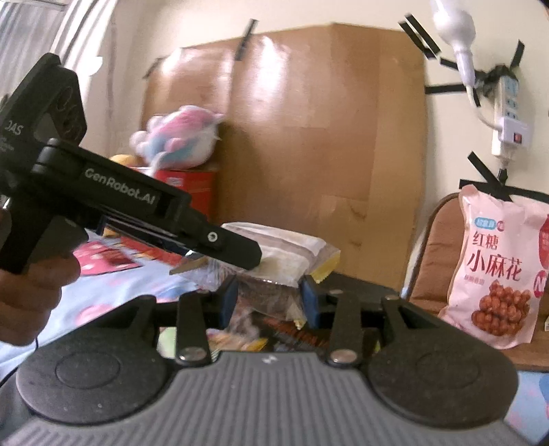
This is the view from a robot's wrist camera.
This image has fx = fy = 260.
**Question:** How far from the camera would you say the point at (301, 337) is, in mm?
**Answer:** It's about 232 mm away.

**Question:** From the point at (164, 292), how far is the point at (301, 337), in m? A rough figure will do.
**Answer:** ~0.24 m

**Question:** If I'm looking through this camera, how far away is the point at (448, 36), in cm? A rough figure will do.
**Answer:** The depth is 24 cm.

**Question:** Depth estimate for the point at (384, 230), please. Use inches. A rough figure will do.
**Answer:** It's about 16 in away.

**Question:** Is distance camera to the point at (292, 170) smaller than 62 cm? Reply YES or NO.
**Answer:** YES.

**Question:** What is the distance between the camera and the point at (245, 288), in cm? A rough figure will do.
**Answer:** Looks like 14 cm.

